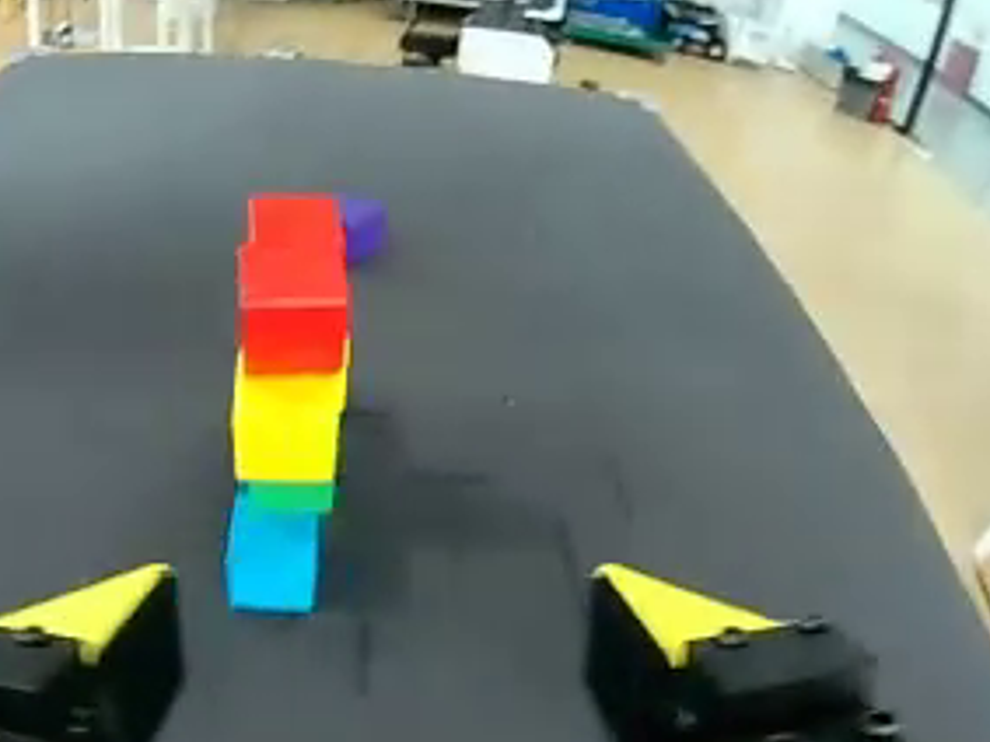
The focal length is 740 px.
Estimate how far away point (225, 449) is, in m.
0.309
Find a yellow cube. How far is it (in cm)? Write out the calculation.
Position in the image: (285, 411)
Opposite edges: (232, 413), (336, 418)
Apparent size = √((336 - 232)² + (418 - 413)²) = 104 px
Real size ≈ 3.1 cm
Depth = focal length × real size / apparent size = 740 × 3.1 / 104 = 22.1 cm
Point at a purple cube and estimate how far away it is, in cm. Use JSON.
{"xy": [362, 215], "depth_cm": 42.6}
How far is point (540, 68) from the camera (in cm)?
244.7
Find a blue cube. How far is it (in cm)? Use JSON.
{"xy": [267, 547], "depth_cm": 23.9}
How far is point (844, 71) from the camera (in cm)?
365.0
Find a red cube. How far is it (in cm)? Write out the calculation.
Position in the image: (292, 285)
Opposite edges: (293, 250), (293, 372)
Apparent size = 372 - 250 = 122 px
Real size ≈ 3.6 cm
Depth = focal length × real size / apparent size = 740 × 3.6 / 122 = 21.8 cm
